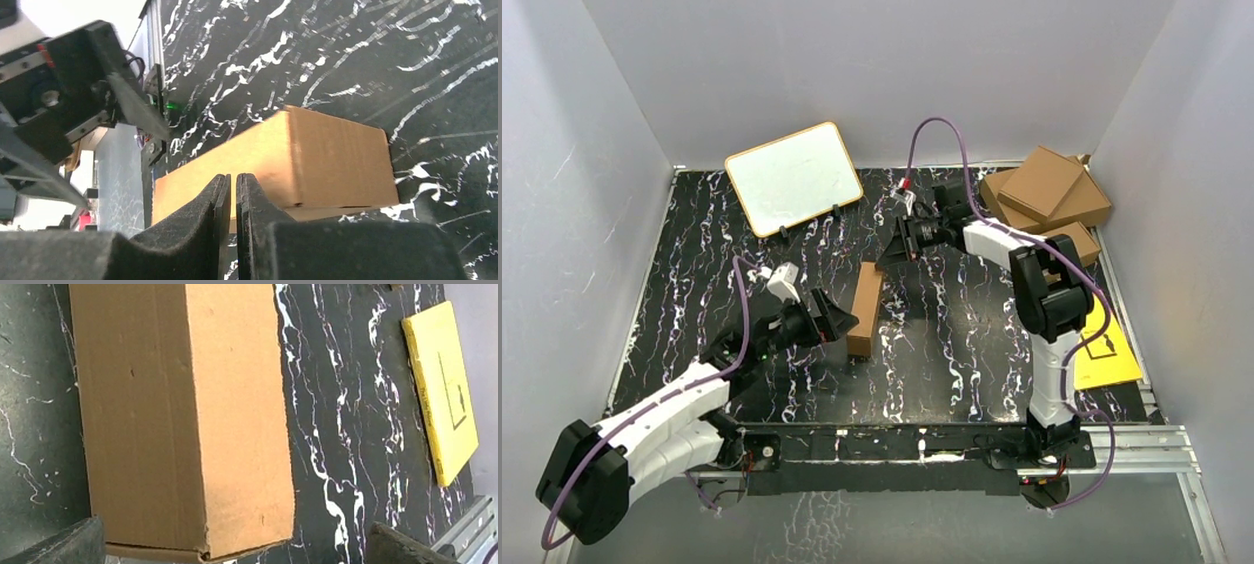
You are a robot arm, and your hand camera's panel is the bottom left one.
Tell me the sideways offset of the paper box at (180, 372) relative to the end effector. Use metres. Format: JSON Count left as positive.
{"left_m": 0.022}
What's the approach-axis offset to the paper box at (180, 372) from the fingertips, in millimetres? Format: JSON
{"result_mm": 62}
